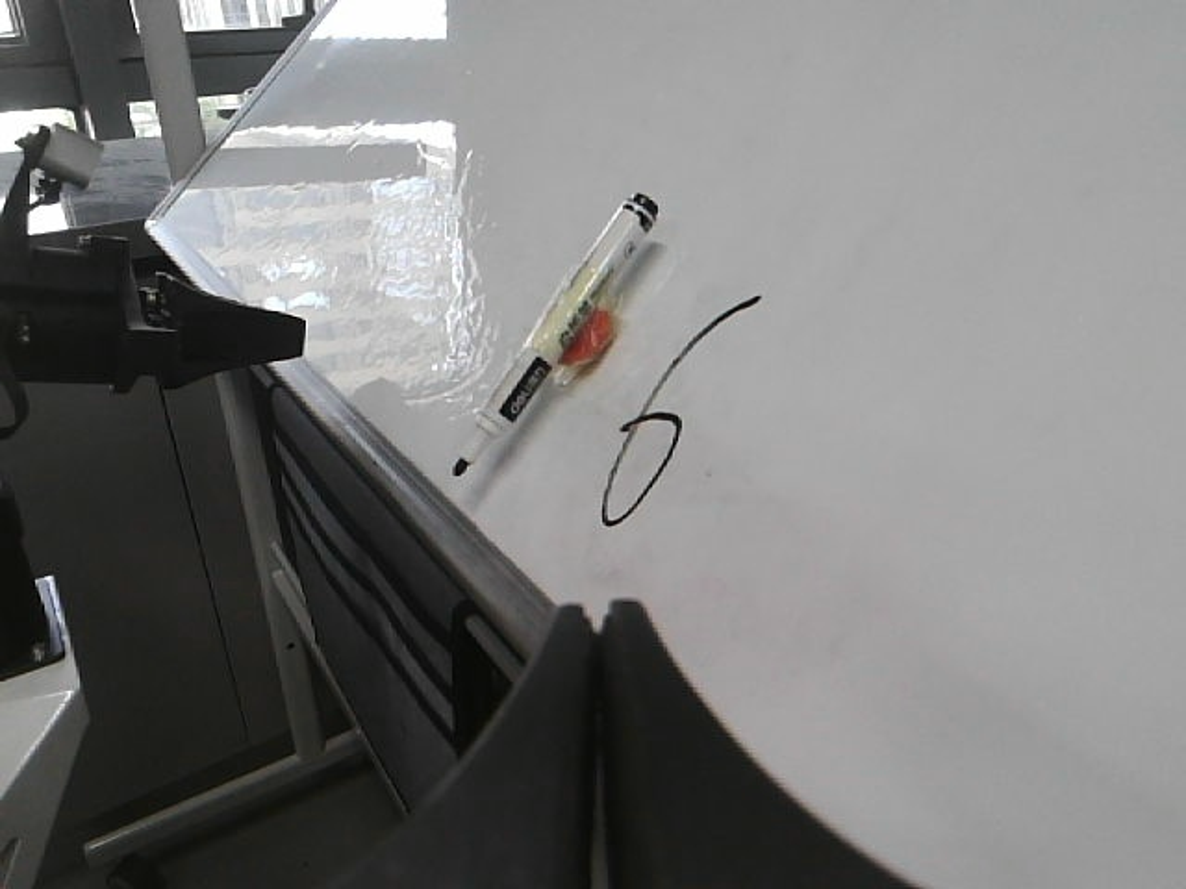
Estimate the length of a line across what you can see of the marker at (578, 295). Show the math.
Actual size ≈ 14.4 cm
Opposite edges: (454, 475), (647, 198)
Size in the image = sqrt((647 - 454)^2 + (475 - 198)^2) = 338 px
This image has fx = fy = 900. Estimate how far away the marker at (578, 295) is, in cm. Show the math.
Depth = focal length * actual size / size in the image = 900 * 14.4 / 338 = 38.3 cm
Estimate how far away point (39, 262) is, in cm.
39.9
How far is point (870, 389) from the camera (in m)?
0.29
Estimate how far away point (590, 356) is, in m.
0.38
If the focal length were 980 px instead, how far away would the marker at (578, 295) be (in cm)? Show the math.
Depth = focal length * actual size / size in the image = 980 * 14.4 / 338 = 41.8 cm
